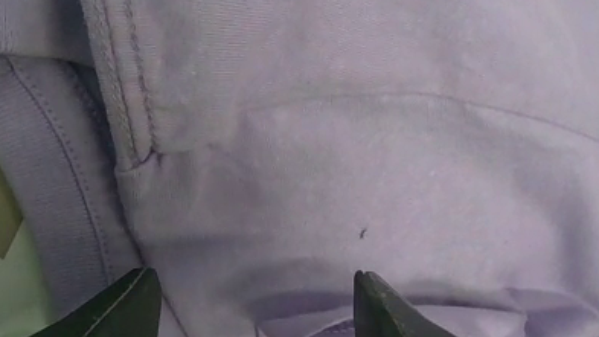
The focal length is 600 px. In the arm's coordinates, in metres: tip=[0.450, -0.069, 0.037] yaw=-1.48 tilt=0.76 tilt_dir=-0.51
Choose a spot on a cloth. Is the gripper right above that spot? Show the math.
Cloth: at (258, 70)
Spot straight below the gripper: (224, 257)
Gap right in the image ~ 0.006 m
Gap up in the image ~ 0.051 m
Image right, in the arm's axes = (cos(yaw), sin(yaw)) = (cos(-1.48), sin(-1.48)) = (0.091, -0.996)
Image up, in the arm's axes = (-sin(yaw), cos(yaw)) = (0.996, 0.091)
Move = gap right * image right + gap up * image up = 0.006 * (0.091, -0.996) + 0.051 * (0.996, 0.091) = (0.051, -0.001) m
New position = tip + move = (0.450, -0.069) + (0.051, -0.001) = (0.501, -0.070) m
Distance to move = sqrt(0.051**2 + (-0.001)**2) = 0.051 m
Lined up (within 0.02 m)? 0.051 >= 0.02, so no
